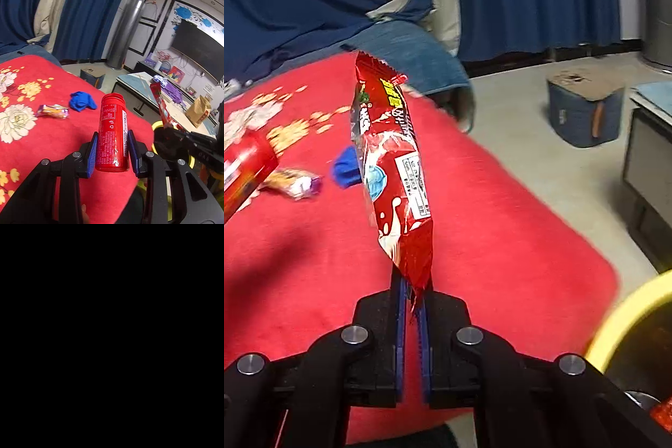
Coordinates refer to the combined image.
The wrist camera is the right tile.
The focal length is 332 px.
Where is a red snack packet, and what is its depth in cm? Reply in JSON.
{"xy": [394, 179], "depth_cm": 12.0}
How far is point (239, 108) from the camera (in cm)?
58.5
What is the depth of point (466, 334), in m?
0.077
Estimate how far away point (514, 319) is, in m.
0.177
